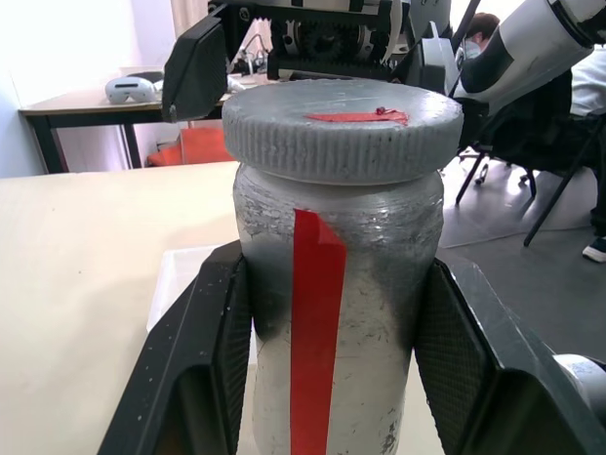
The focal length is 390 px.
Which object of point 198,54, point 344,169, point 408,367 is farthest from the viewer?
point 198,54

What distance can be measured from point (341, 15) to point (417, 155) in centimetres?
12.6

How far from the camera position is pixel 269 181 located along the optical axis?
0.07 metres

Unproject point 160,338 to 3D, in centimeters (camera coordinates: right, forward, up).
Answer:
(-2.4, 6.4, -1.9)

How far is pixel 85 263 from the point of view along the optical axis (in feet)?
1.39

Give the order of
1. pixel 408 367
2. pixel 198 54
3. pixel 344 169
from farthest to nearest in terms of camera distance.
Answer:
pixel 198 54, pixel 408 367, pixel 344 169

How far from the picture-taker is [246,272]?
83 millimetres

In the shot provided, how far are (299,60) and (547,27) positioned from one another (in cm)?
22.1

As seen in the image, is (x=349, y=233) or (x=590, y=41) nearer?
(x=349, y=233)

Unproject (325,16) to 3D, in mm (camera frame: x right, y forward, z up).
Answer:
(9, 162, 90)

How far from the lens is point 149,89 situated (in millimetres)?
1002

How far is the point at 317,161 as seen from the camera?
0.203 feet

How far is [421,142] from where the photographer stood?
0.205 feet

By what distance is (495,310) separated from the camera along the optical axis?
2.60 inches

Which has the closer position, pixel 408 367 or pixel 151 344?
pixel 151 344

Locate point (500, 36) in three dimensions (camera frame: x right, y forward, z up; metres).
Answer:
(0.162, 0.315, 0.158)

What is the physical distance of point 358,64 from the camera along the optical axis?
17.9 centimetres

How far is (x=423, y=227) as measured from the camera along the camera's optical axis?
71 mm

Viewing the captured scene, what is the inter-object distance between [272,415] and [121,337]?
0.879 ft

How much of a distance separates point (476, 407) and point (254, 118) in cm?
6.0

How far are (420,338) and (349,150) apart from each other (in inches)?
1.93

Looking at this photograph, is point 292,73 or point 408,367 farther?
point 292,73

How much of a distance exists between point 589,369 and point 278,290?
35.8 centimetres
